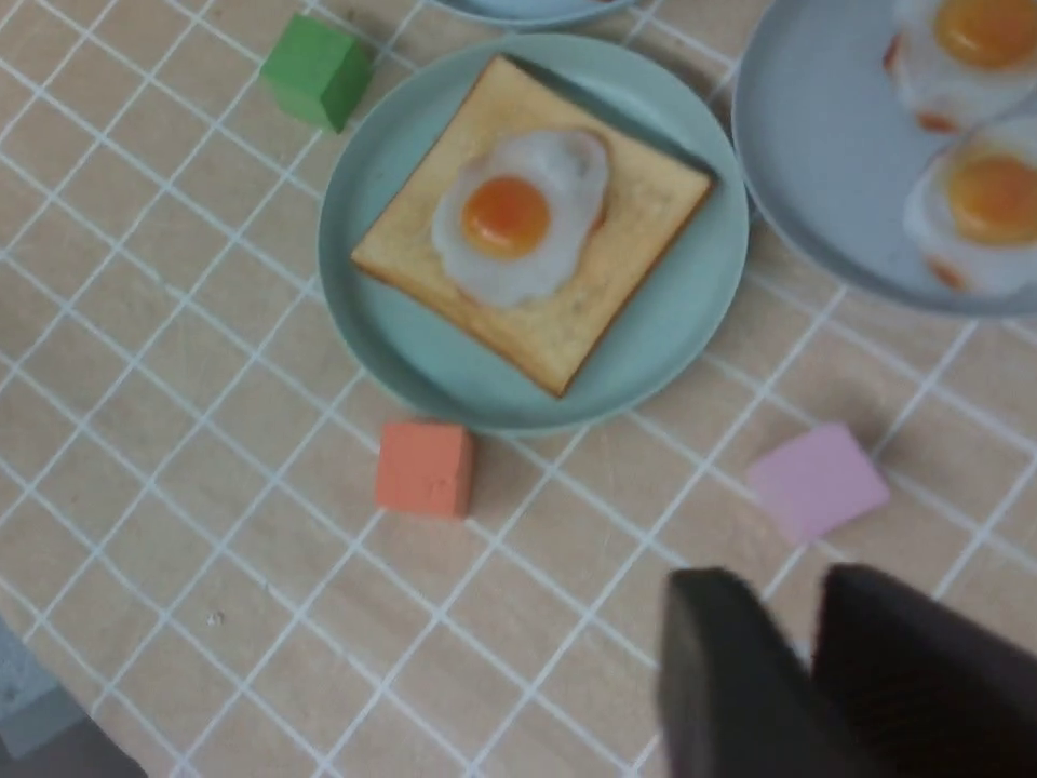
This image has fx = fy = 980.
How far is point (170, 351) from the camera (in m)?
0.474
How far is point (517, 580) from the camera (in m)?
0.413
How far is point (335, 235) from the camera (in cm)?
45.7
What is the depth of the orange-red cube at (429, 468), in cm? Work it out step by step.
Real size ~ 3.8 cm
Opposite edges: (378, 464), (471, 473)
Size in the image = sqrt((471 - 378)**2 + (473 - 464)**2) = 93 px
Distance from the camera = focal length * real size / size in the image = 980 * 3.8 / 93 = 40.0 cm
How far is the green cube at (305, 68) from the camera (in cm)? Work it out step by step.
Real size ~ 4.7 cm
Opposite edges: (271, 51), (361, 96)
Size in the image = sqrt((361 - 271)**2 + (96 - 51)**2) = 101 px
Distance from the camera = focal length * real size / size in the image = 980 * 4.7 / 101 = 45.6 cm
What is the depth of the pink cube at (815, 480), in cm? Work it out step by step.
Real size ~ 3.5 cm
Opposite edges: (794, 439), (838, 526)
Size in the image = sqrt((838 - 794)**2 + (526 - 439)**2) = 97 px
Distance from the camera = focal length * real size / size in the image = 980 * 3.5 / 97 = 35.4 cm
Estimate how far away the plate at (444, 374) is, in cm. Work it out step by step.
Real size ~ 18.6 cm
Opposite edges: (330, 308), (736, 160)
Size in the image = sqrt((736 - 330)**2 + (308 - 160)**2) = 432 px
Distance from the camera = focal length * real size / size in the image = 980 * 18.6 / 432 = 42.2 cm
